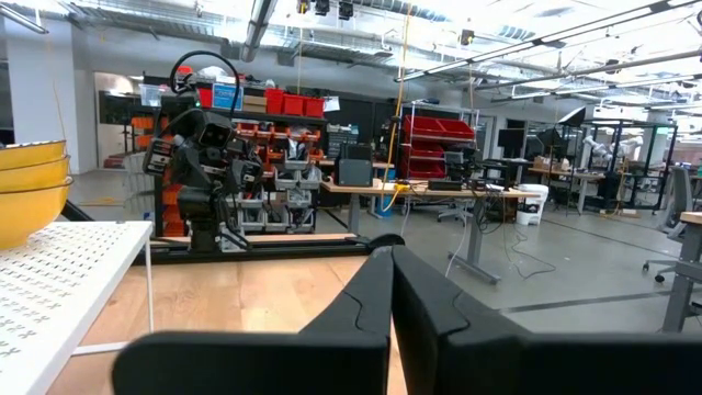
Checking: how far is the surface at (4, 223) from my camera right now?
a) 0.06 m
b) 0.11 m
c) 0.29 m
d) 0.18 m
c
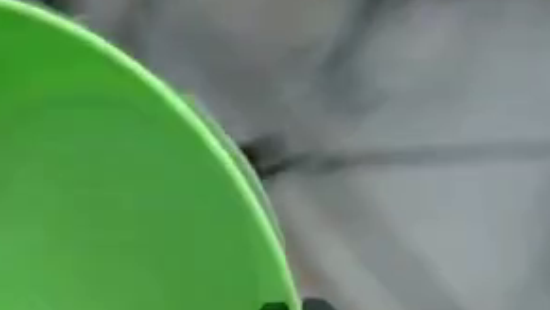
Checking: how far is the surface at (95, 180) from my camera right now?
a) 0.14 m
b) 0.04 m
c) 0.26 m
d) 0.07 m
a
